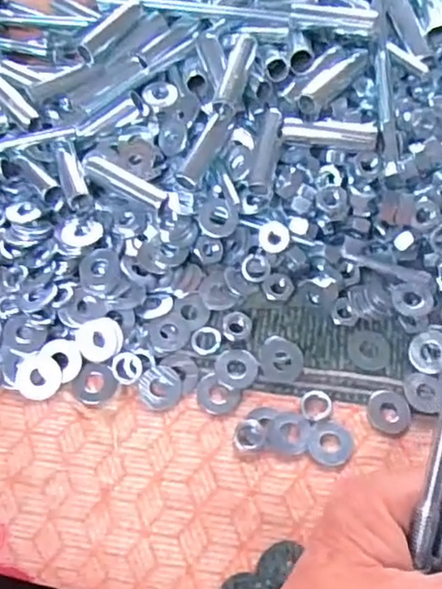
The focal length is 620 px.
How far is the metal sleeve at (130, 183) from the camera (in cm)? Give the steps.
Endpoints: (82, 161), (165, 202)
True size ≈ 4.4 cm
Apparent size = √((165 − 82)² + (202 − 161)²) = 93 px
Depth = focal length × true size ÷ apparent size = 620 × 4.4 ÷ 93 = 29.3 cm
